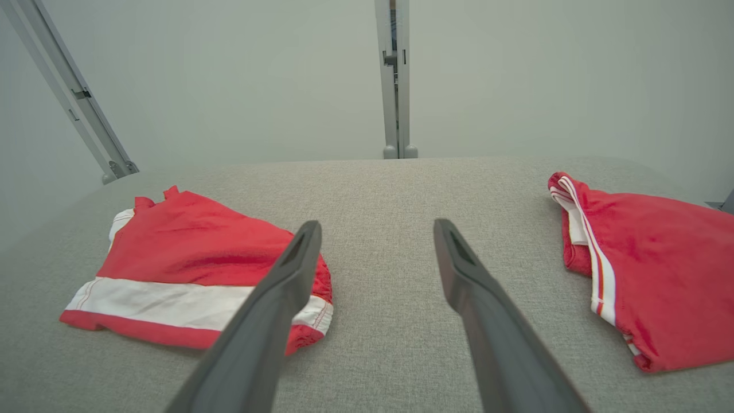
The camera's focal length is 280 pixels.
<question>how far apart the surface at (205, 46) and the surface at (126, 118)</question>
<answer>approximately 17.3 inches</answer>
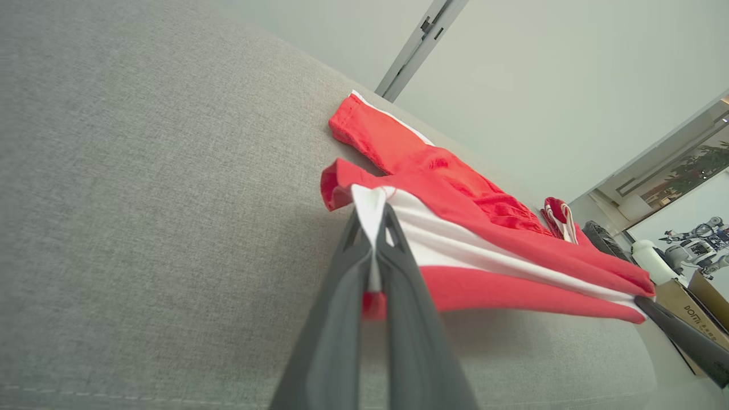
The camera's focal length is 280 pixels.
<question>how far apart the surface at (570, 79) and the surface at (65, 21)</question>
<answer>approximately 46.1 inches</answer>
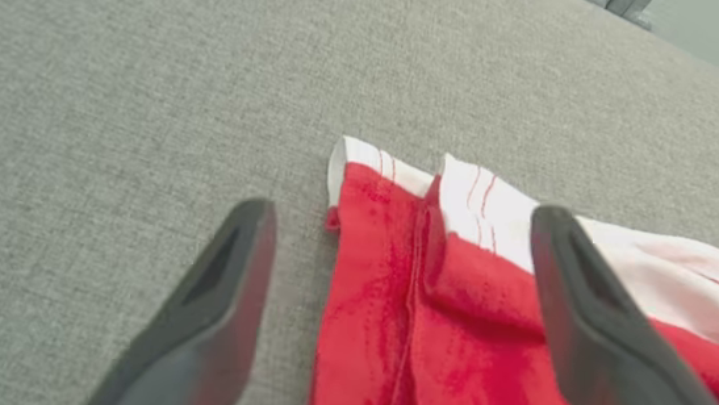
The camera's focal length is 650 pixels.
<question>how far apart the surface at (443, 282) and the surface at (176, 261)</question>
<answer>approximately 2.8 inches</answer>
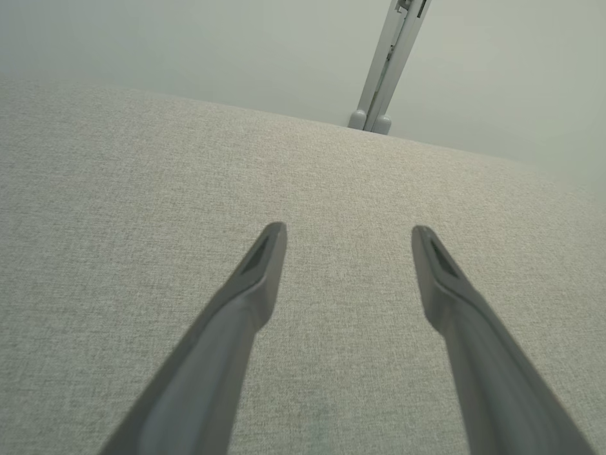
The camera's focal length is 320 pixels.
<question>how far apart the surface at (74, 377) and the surface at (222, 367)</question>
<answer>approximately 5.7 inches</answer>
